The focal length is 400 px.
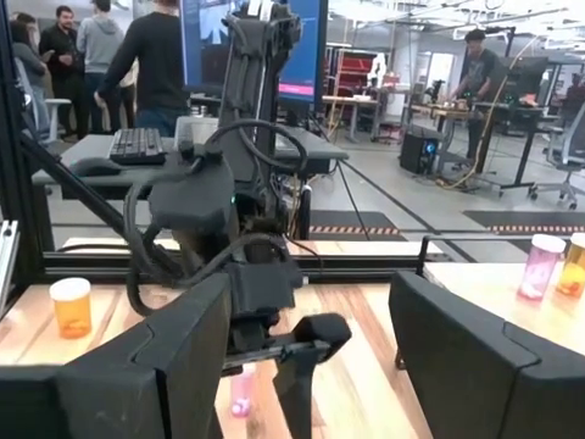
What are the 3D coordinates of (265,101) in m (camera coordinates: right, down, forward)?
(-0.030, -0.128, 0.427)

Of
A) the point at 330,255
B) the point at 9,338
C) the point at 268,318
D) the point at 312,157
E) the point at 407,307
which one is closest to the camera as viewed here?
the point at 407,307

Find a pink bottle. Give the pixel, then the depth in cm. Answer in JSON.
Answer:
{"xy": [540, 265], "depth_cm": 38.7}

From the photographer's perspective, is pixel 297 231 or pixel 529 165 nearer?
pixel 297 231

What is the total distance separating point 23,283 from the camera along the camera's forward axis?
1.905ft

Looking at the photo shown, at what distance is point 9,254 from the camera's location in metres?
0.53

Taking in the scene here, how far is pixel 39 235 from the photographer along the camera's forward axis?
57.6 cm

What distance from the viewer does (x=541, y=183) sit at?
175.02 inches

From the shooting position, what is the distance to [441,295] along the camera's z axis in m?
0.09

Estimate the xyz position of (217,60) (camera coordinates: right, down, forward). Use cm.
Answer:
(-21.8, -46.1, 113.2)

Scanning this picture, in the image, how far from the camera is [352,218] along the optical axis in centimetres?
342.0

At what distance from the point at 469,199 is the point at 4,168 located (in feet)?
14.16

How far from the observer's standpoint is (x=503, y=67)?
167.57 inches

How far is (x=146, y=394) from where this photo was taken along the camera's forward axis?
0.05 metres

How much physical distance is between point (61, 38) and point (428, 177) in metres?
4.17

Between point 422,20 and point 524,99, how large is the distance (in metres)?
1.49

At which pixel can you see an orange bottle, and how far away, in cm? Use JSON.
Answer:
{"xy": [578, 264], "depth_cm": 41.2}

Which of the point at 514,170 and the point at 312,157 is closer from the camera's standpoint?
the point at 312,157

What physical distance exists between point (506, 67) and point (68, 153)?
14.895 ft
